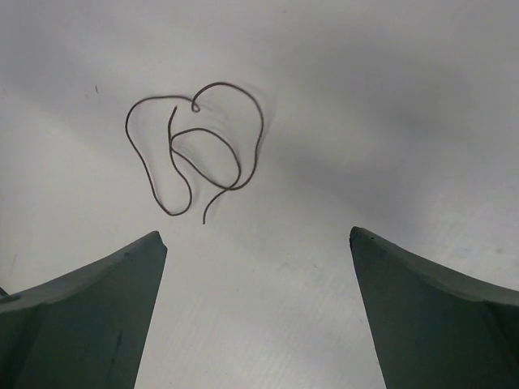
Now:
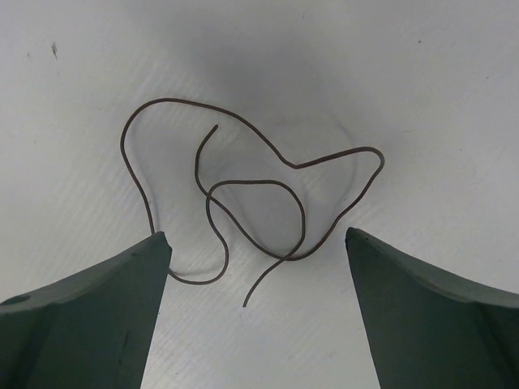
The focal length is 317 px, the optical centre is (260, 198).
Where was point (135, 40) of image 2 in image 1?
[132, 70]
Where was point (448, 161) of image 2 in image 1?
[325, 91]
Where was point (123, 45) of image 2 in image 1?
[127, 74]
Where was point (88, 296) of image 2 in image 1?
on the gripper
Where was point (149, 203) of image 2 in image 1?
[146, 164]
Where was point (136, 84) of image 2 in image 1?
[134, 94]
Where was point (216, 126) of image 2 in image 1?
[176, 106]
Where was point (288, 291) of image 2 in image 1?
[234, 212]
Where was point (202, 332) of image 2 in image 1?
[186, 251]
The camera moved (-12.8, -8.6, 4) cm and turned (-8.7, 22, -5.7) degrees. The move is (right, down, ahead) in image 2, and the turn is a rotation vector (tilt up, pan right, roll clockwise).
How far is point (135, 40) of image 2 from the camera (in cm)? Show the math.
Match in image 1: (132, 70)
Lens distortion: small
With the camera's turn undone = (132, 70) rotated by (8.7, -22, 5.7) degrees = (-46, -65)
Shift in x = -46 - 135 = -181 px
Pixels from centre = -46 - 260 = -306 px
Depth = (focal length * move right - pixels from centre * move ahead) / shift = (317 * (-12.8) - (-306) * 4) / (-181) = (-4057.6 - (-1224)) / (-181) = -2833.6 / (-181) = 15.7 cm
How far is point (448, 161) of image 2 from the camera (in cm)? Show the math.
Match in image 1: (325, 91)
Lens distortion: small
With the camera's turn undone = (325, 91) rotated by (8.7, -22, 5.7) degrees = (215, 36)
Shift in x = 215 - 448 = -233 px
Pixels from centre = 215 - 260 = -45 px
Depth = (focal length * move right - pixels from centre * move ahead) / shift = (317 * (-12.8) - (-45) * 4) / (-233) = (-4057.6 - (-180)) / (-233) = -3877.6 / (-233) = 16.6 cm
